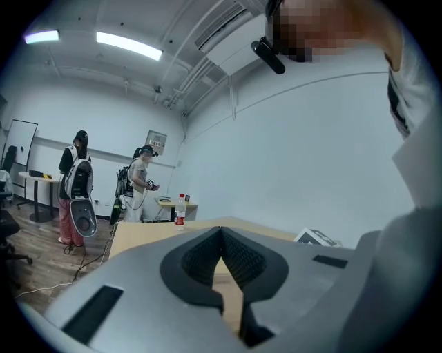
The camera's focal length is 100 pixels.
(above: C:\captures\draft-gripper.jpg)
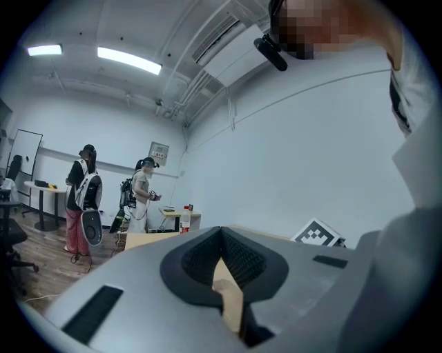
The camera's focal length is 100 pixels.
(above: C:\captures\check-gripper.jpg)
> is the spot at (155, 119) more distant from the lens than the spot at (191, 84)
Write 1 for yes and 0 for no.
1
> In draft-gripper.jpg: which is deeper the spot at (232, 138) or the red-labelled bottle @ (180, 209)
spot at (232, 138)
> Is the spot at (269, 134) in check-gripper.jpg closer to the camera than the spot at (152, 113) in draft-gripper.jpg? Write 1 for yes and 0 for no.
1
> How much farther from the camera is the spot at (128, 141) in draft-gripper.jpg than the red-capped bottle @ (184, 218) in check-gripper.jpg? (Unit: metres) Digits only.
1.21
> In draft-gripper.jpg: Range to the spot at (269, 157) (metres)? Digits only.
0.95
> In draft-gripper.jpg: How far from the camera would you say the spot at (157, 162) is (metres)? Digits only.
2.32
